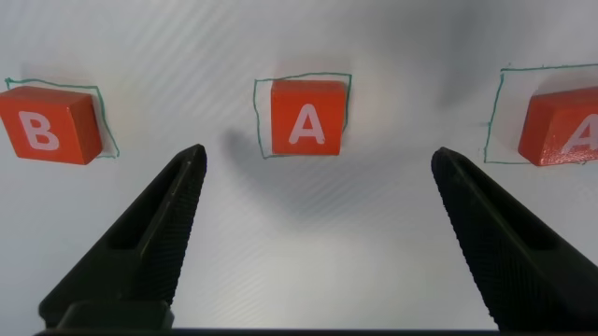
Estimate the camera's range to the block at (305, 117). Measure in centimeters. 12.4 centimeters
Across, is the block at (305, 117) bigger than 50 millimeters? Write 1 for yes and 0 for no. 0
